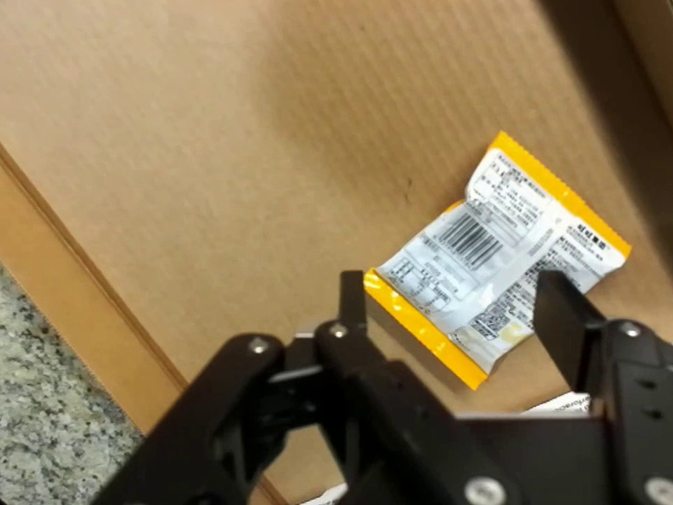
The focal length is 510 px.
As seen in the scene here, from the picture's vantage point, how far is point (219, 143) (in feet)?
0.916

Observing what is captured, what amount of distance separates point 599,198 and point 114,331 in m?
0.283

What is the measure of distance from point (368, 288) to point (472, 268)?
0.057 meters

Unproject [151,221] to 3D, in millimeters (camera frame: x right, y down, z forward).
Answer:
(-106, -18, 301)

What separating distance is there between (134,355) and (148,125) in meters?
0.137

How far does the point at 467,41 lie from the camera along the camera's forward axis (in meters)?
0.243

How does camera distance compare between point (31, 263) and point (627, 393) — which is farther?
point (31, 263)

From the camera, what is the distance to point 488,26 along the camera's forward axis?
239 mm

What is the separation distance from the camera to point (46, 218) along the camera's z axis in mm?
311

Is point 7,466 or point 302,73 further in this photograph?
point 7,466

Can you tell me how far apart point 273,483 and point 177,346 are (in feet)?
0.377

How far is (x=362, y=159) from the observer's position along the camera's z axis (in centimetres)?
26.8

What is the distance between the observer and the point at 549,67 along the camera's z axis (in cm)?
24.0

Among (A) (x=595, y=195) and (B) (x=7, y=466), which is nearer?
(A) (x=595, y=195)

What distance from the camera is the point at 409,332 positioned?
294mm

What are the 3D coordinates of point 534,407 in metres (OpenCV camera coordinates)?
(0.115, 0.090, 0.292)

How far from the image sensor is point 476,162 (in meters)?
0.259
